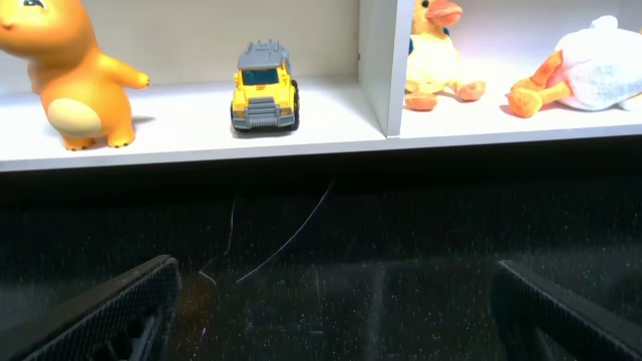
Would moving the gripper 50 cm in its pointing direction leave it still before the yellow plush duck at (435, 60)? no
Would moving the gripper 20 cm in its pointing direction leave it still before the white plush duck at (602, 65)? yes
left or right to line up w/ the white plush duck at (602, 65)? right
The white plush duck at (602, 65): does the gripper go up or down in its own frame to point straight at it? up
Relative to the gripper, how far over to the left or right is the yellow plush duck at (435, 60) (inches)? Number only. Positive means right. +4.5
